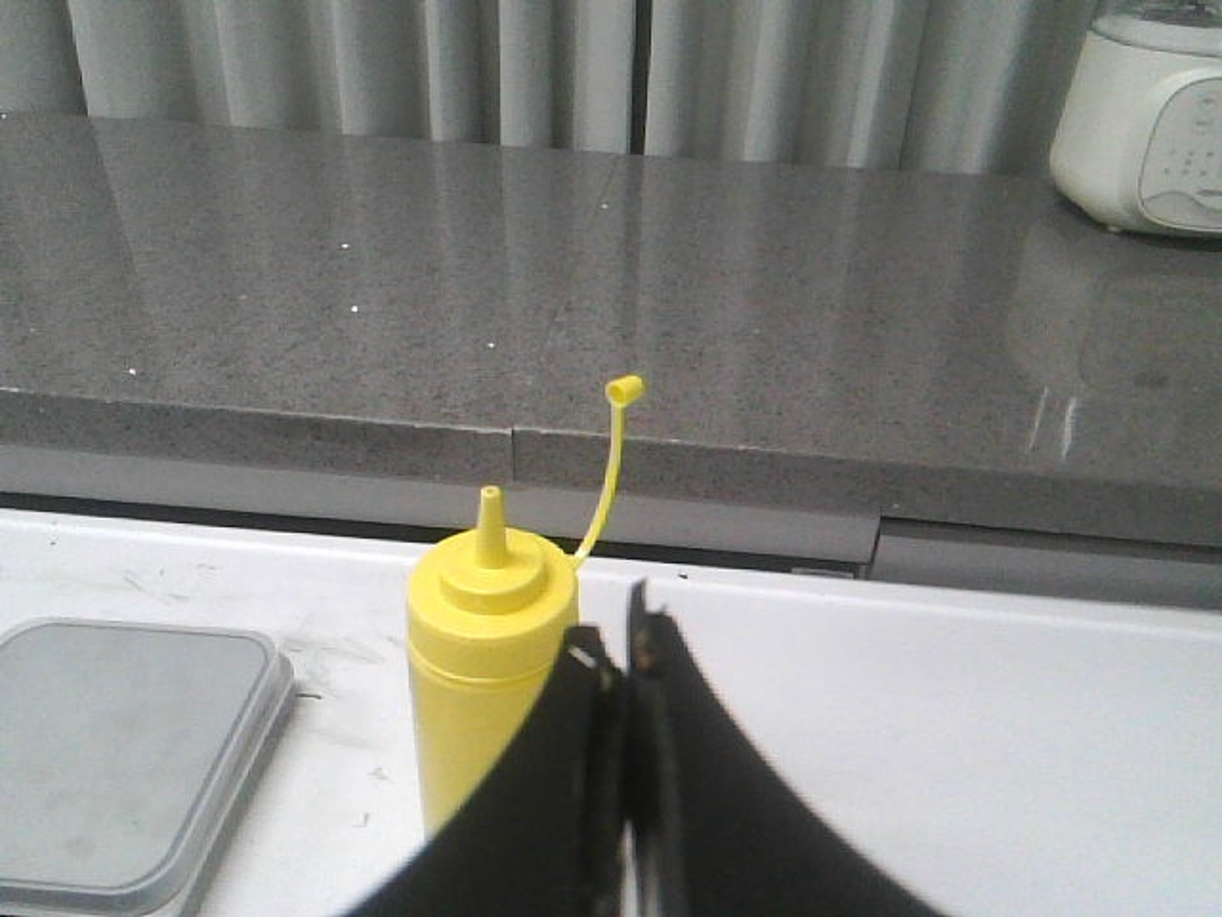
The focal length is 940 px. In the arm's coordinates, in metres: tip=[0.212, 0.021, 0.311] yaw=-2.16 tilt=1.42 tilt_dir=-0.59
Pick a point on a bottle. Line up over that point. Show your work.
Bottle: at (478, 669)
Going straight down, the gripper lands: below the image
Gap right in the image ≈ -0.047 m
Gap up in the image ≈ 0.151 m
Image right, in the arm's axes = (cos(yaw), sin(yaw)) = (cos(-2.16), sin(-2.16)) = (-0.556, -0.831)
Image up, in the arm's axes = (-sin(yaw), cos(yaw)) = (0.831, -0.556)
Move = gap right * image right + gap up * image up = -0.047 * (-0.556, -0.831) + 0.151 * (0.831, -0.556) = (0.152, -0.045) m
Target = tip + move = (0.212, 0.021) + (0.152, -0.045) = (0.364, -0.024) m
Distance to move = sqrt(0.152^2 + (-0.045)^2) = 0.159 m
Lined up already (within 0.02 m)? 0.159 >= 0.02, so no
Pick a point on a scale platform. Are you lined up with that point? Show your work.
Scale platform: at (125, 755)
Going straight down, the gripper lands: below the image
Gap right in the image ≈ -0.216 m
Gap up in the image ≈ 0.208 m
Image right, in the arm's axes = (cos(yaw), sin(yaw)) = (cos(-2.16), sin(-2.16)) = (-0.556, -0.831)
Image up, in the arm's axes = (-sin(yaw), cos(yaw)) = (0.831, -0.556)
Move = gap right * image right + gap up * image up = -0.216 * (-0.556, -0.831) + 0.208 * (0.831, -0.556) = (0.293, 0.064) m
Target = tip + move = (0.212, 0.021) + (0.293, 0.064) = (0.505, 0.085) m
Distance to move = sqrt(0.293^2 + 0.064^2) = 0.300 m
Lined up (within 0.02 m)? 0.300 >= 0.02, so no
